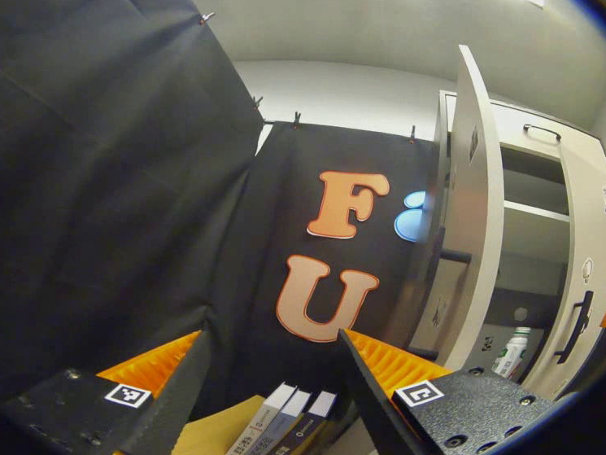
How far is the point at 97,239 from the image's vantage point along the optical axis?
15.69 inches

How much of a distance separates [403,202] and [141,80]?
89.1 centimetres

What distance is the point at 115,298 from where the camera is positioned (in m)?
0.46

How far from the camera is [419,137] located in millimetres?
953

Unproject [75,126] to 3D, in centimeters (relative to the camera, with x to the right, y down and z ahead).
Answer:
(-39.8, -19.4, 29.1)

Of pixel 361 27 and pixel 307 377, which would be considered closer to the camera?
pixel 307 377

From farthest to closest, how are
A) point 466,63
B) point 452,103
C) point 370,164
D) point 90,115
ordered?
point 370,164 → point 452,103 → point 90,115 → point 466,63

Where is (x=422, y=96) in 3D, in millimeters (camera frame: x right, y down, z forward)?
(906, -1045, 1525)

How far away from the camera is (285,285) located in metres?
0.86

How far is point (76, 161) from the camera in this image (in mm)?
317

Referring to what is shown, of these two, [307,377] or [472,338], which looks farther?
[307,377]

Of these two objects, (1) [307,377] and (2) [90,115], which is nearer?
(2) [90,115]

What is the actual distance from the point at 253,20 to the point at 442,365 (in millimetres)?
2508

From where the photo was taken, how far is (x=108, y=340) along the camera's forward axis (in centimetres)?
43.3

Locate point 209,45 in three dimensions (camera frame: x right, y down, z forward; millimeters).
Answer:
(-271, -628, 571)

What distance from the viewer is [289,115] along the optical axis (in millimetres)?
1160

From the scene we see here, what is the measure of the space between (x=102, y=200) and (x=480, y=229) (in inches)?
22.95

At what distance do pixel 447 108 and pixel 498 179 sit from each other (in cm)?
42.2

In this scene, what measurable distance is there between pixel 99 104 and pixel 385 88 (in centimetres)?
183.8

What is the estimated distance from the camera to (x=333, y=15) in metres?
1.34

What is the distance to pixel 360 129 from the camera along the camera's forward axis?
3.376ft

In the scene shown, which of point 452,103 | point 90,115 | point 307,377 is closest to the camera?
point 90,115

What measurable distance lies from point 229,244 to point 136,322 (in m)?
0.43
